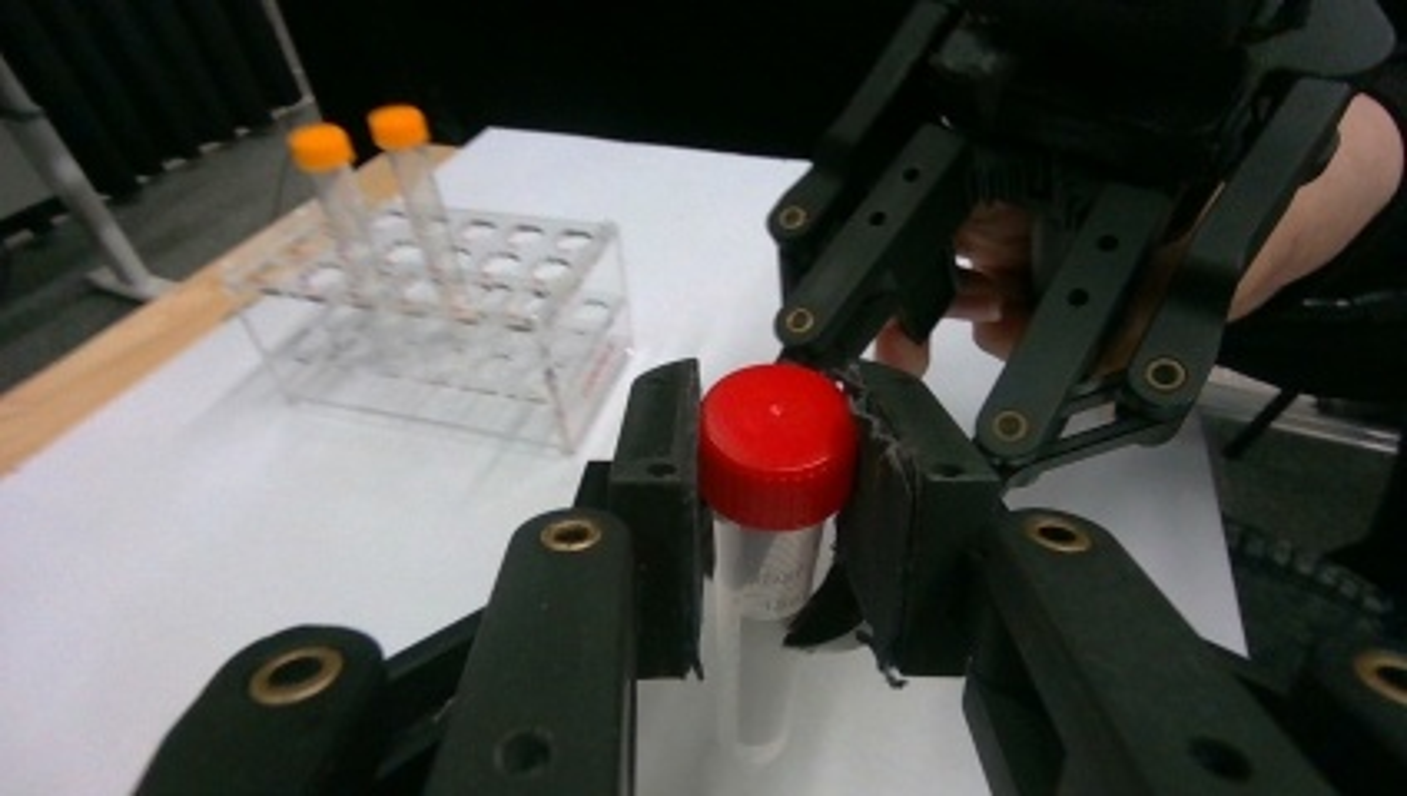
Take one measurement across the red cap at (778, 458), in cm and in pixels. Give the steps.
True size ≈ 2.1 cm
Endpoints: (778, 366), (778, 529)
Size in the image = 529 − 366 = 163 px
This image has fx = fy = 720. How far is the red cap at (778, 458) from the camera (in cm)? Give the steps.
Distance from the camera = focal length × true size ÷ size in the image = 720 × 2.1 ÷ 163 = 9.3 cm
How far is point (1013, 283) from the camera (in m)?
0.181
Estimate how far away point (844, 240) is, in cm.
13.7
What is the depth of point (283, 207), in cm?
187.7
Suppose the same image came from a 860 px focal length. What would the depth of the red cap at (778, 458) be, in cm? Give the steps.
Distance from the camera = focal length × true size ÷ size in the image = 860 × 2.1 ÷ 163 = 11.1 cm
